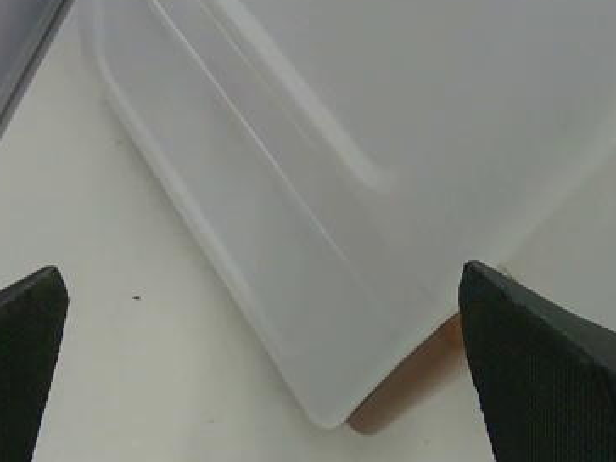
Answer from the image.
Camera-wise, pixel [589, 22] or pixel [365, 34], which is closer? pixel [589, 22]
what is distance of pixel [399, 359] to the camera
Measure in millimeters. Roughly is fine. approx. 343 millimetres
Compare the depth of pixel [504, 299] and pixel [292, 277]; which is closer to the camera? pixel [504, 299]
If I'm looking through this camera, how far away is pixel [282, 391]? Measure in millimeters. Roughly is fine. approx. 541 millimetres
Would pixel [229, 138] be more than 200 millimetres from the camera in this shot? (yes/no) yes
